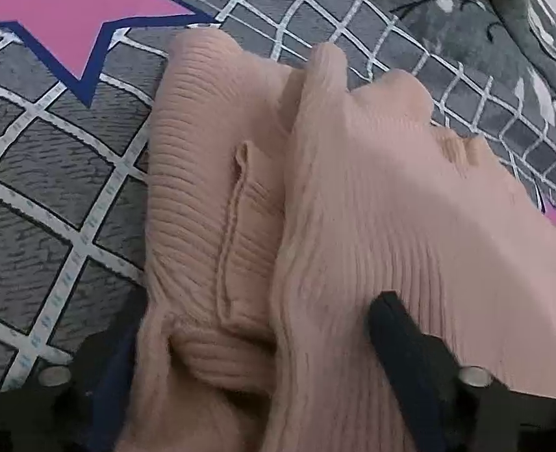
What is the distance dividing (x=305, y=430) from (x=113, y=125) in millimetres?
128

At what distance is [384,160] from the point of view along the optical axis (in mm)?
161

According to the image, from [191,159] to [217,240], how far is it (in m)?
0.03

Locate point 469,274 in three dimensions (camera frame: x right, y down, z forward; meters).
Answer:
(0.073, 0.019, 0.140)

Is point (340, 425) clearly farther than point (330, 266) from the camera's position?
No

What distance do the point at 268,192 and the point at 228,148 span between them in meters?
0.02

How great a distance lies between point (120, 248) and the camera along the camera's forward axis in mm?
119

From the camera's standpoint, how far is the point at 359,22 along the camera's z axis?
1.005 ft

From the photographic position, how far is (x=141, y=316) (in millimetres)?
98

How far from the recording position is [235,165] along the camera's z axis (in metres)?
0.13

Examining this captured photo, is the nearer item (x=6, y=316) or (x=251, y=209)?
(x=6, y=316)

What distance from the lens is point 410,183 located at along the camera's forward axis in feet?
0.52

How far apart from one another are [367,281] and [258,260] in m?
0.03

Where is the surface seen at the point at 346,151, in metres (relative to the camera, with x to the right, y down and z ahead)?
(0.026, -0.027, 0.147)

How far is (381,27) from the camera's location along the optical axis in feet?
1.04

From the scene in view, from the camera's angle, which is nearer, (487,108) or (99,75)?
(99,75)

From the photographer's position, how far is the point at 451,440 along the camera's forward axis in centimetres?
6.5
